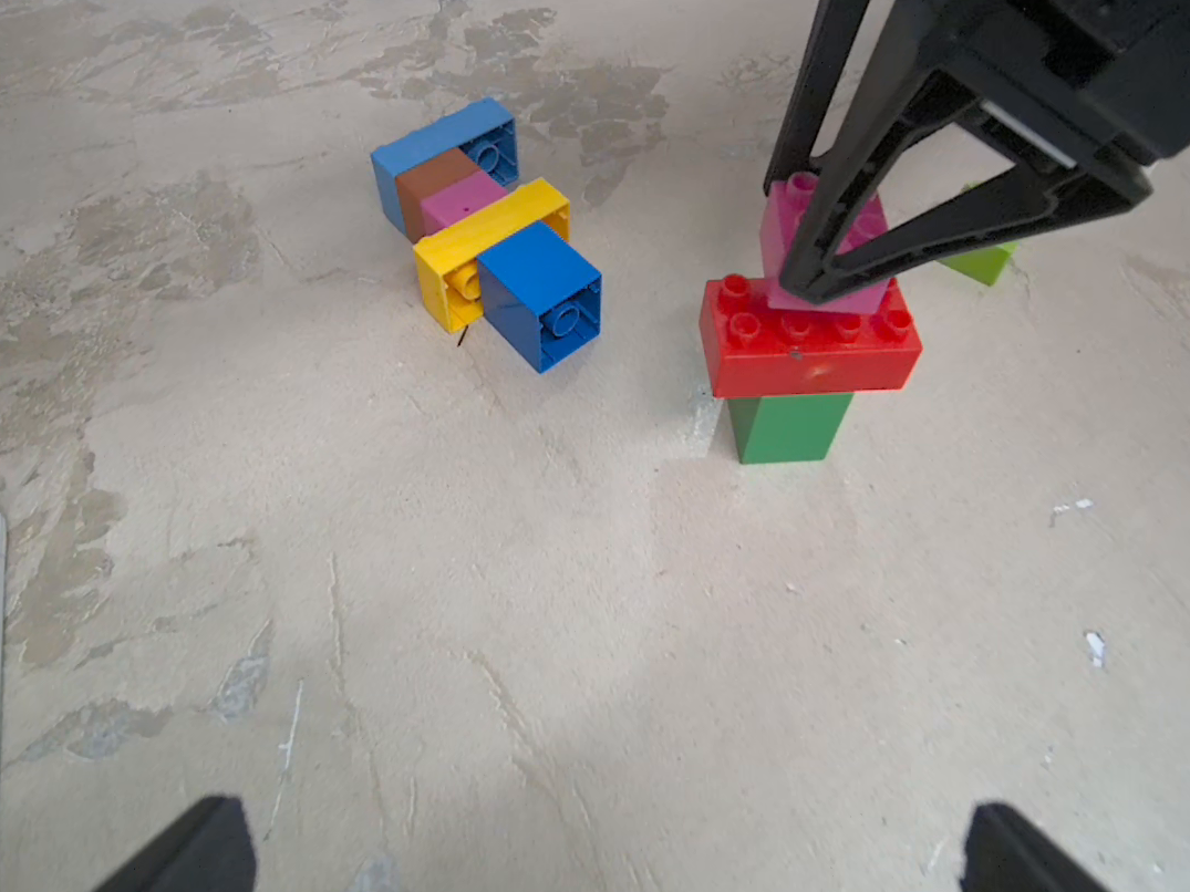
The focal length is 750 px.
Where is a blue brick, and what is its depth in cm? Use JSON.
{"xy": [542, 291], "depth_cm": 26.6}
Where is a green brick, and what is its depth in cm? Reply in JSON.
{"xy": [786, 425], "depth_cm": 24.9}
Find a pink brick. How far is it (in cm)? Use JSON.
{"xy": [476, 190], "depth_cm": 29.6}
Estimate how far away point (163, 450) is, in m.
0.26
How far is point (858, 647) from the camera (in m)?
0.23
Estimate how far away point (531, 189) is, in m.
0.29
